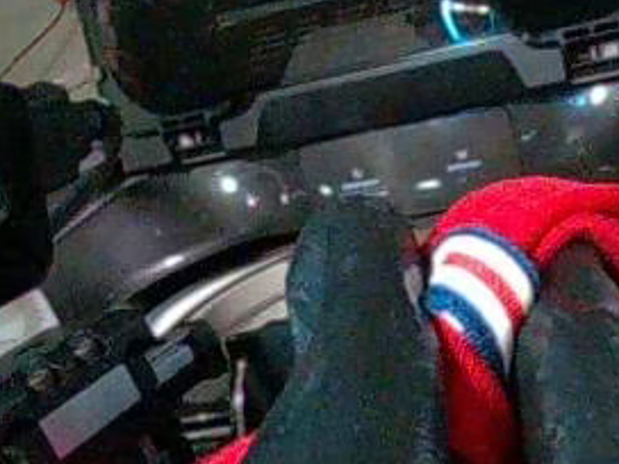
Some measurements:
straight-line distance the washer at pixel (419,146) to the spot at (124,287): 0.24 m
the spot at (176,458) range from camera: 0.18 m
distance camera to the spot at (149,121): 0.73 m
